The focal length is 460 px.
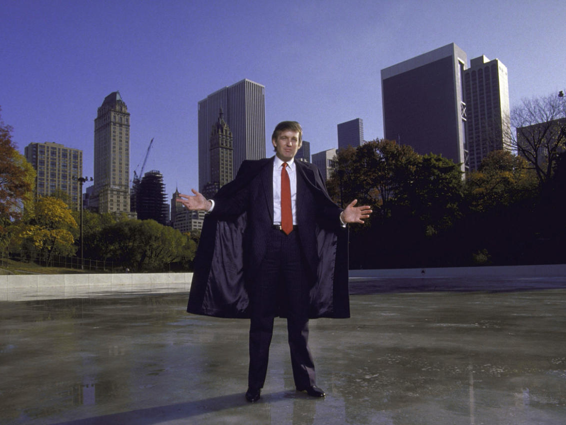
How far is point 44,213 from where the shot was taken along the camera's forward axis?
37.4 m

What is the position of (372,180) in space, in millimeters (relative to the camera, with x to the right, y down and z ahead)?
(8286, -2954, 42974)

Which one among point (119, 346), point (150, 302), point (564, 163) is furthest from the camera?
point (564, 163)

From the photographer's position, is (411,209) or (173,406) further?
(411,209)

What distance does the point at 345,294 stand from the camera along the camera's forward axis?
3.46 meters

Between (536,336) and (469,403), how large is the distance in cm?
308

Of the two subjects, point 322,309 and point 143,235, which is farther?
point 143,235

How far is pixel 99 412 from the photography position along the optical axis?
107 inches

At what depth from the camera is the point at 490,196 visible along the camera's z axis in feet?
122

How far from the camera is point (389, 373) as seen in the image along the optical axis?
363cm

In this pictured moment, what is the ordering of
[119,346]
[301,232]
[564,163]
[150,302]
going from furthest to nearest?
[564,163] → [150,302] → [119,346] → [301,232]

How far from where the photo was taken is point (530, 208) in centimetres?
3365

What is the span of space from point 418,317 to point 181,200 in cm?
538

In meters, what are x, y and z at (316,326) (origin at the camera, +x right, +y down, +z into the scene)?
(0.49, 1.68, 6.81)

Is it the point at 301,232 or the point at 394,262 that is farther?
the point at 394,262

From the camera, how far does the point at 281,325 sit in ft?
23.2

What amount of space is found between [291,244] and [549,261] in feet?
104

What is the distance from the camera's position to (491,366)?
12.6ft

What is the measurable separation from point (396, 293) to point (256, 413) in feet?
39.6

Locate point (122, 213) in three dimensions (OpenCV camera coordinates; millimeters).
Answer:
(-26404, 209, 76502)

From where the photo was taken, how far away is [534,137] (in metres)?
35.2

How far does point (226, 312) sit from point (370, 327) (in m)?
3.72

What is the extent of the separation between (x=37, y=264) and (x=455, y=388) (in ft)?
131
